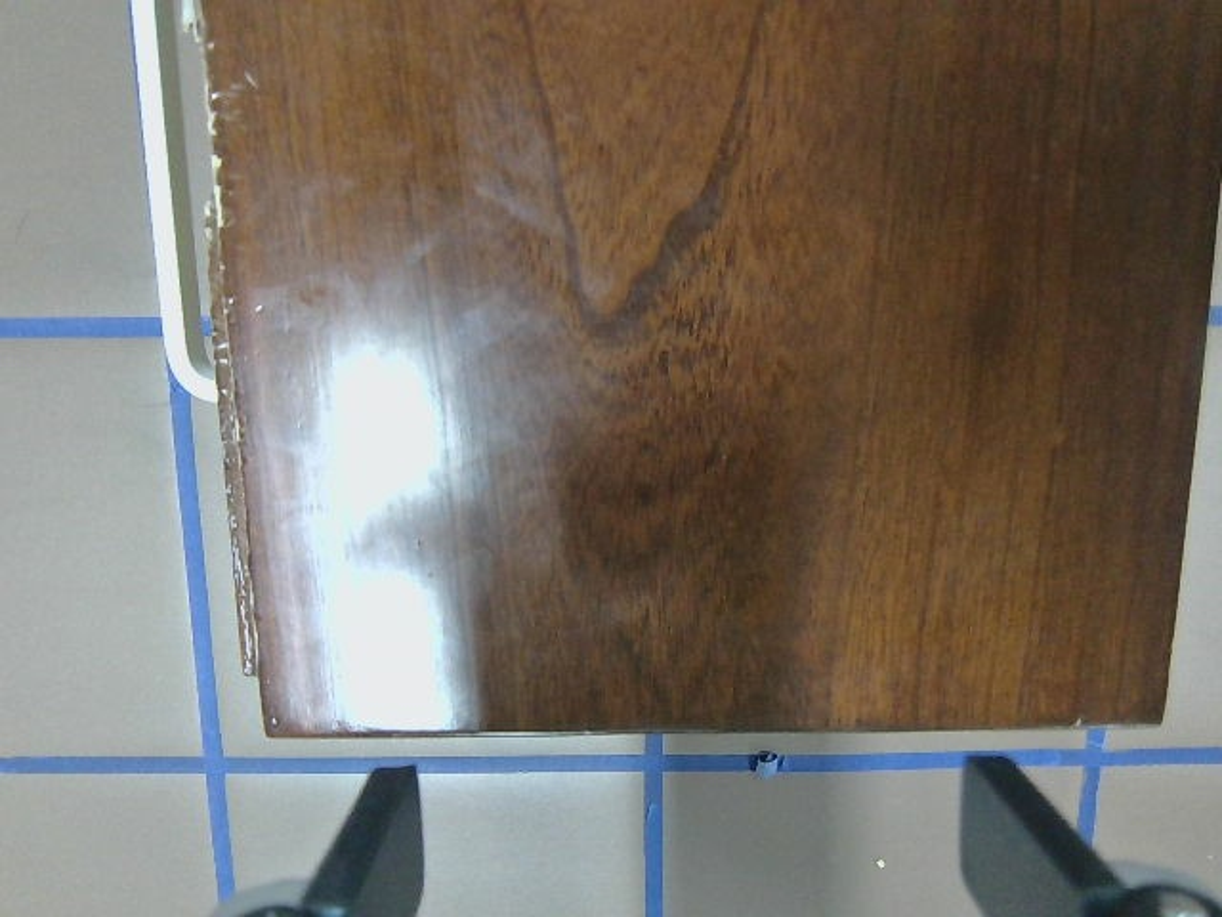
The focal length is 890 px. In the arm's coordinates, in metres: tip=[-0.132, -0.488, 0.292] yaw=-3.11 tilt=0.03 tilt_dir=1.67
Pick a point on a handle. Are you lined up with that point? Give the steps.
Handle: at (184, 323)
Where the gripper would land: (662, 624)
Offset right in the image: about -0.151 m
Offset up in the image: about 0.087 m
Image right, in the arm's axes = (cos(yaw), sin(yaw)) = (cos(-3.11), sin(-3.11)) = (-1.000, -0.032)
Image up, in the arm's axes = (-sin(yaw), cos(yaw)) = (0.032, -1.000)
Move = offset right * image right + offset up * image up = -0.151 * (-1.000, -0.032) + 0.087 * (0.032, -1.000) = (0.154, -0.082) m
Goal = tip + move = (-0.132, -0.488) + (0.154, -0.082) = (0.022, -0.570) m
Distance to move = sqrt(0.154^2 + (-0.082)^2) = 0.174 m
Lined up (within 0.02 m)? 0.174 >= 0.02, so no
